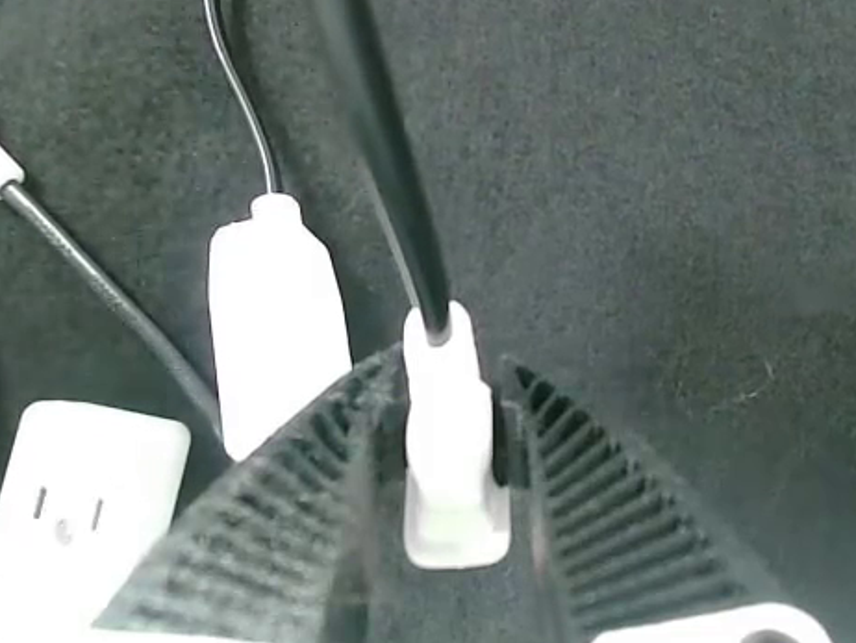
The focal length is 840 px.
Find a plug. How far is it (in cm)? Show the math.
Pixel: (447, 467)
Opposite edges: (406, 435), (491, 435)
Apparent size = 491 - 406 = 85 px
Actual size: about 1.2 cm
Depth = focal length * actual size / apparent size = 840 * 1.2 / 85 = 11.9 cm
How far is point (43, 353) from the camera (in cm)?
19.3
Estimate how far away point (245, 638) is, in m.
0.079
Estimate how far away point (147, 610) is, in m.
0.082
